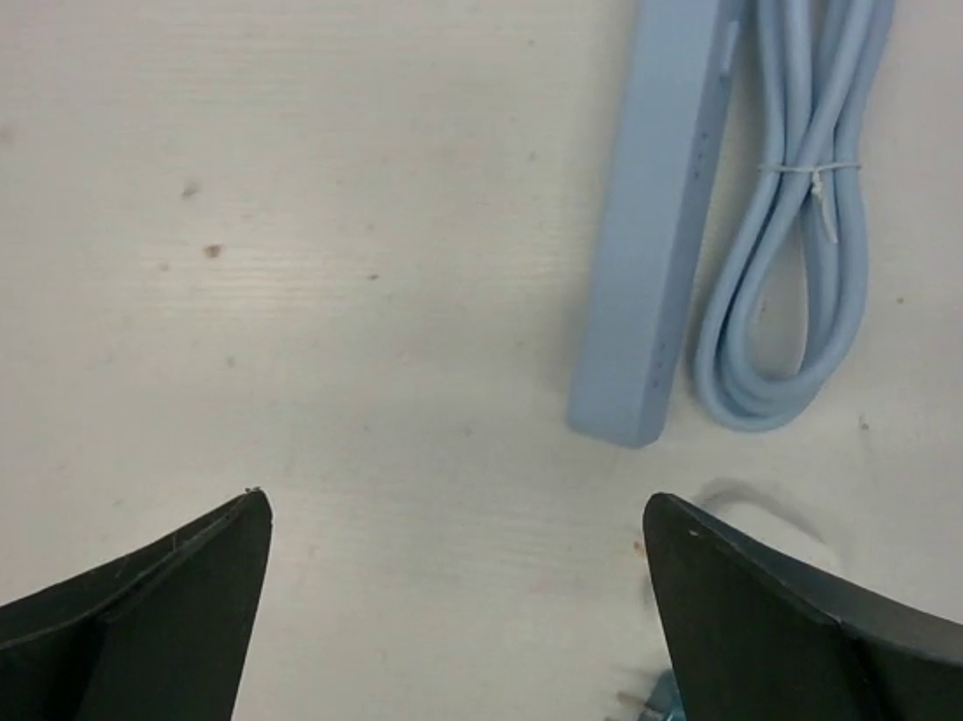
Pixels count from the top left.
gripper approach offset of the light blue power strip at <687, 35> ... 16.3 cm.
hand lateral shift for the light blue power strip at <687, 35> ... Right 7.6 cm.
